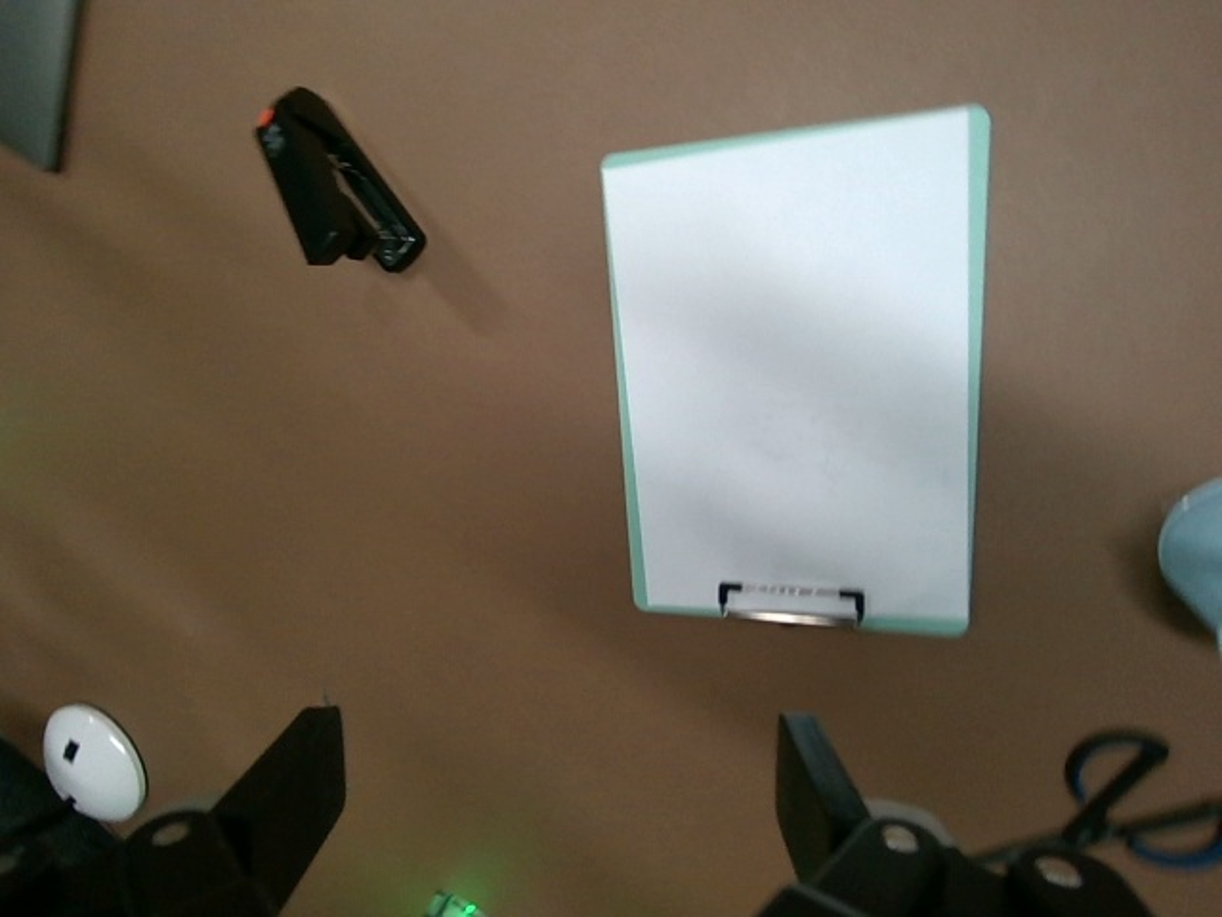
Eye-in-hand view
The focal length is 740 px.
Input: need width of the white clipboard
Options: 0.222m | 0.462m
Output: 0.222m
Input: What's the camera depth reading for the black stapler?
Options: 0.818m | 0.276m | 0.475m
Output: 0.475m
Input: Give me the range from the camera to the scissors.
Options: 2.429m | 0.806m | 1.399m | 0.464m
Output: 0.464m
